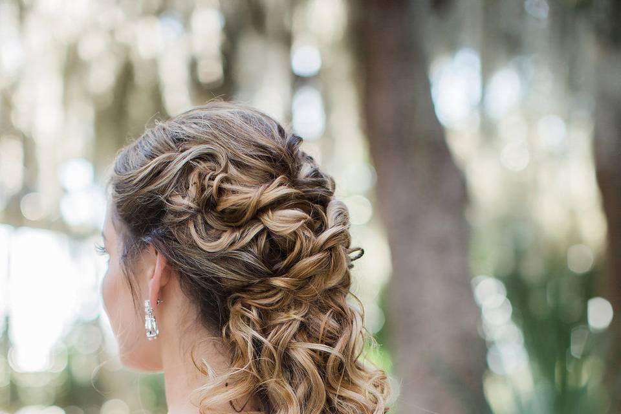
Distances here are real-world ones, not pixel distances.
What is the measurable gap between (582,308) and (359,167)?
2.32 metres

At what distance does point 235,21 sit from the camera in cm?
350

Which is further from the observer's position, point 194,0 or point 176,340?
point 194,0

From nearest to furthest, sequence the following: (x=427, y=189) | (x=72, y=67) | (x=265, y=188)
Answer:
(x=265, y=188)
(x=427, y=189)
(x=72, y=67)

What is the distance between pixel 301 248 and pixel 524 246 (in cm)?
250

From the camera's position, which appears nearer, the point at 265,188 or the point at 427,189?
the point at 265,188

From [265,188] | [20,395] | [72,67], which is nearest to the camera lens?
[265,188]

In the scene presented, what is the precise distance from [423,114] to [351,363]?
211cm

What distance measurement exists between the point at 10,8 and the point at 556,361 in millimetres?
3208

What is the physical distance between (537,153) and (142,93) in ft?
7.36

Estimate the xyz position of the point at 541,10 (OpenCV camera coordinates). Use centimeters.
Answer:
(114, -96, 320)

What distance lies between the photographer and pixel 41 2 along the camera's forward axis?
3449 mm

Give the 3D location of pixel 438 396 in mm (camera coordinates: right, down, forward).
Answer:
(546, 811, 2785)

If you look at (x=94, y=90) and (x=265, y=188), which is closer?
(x=265, y=188)

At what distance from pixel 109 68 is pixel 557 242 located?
2.66 m

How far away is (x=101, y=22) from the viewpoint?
11.7 feet

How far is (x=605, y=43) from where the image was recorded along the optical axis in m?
3.21

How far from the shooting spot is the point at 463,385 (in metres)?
2.77

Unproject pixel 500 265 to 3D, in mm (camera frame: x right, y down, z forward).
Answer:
(1004, 309, 3445)

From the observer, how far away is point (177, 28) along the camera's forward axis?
352 centimetres

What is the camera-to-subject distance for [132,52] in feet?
12.1

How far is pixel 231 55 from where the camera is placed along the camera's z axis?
361 cm

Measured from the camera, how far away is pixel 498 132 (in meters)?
3.33
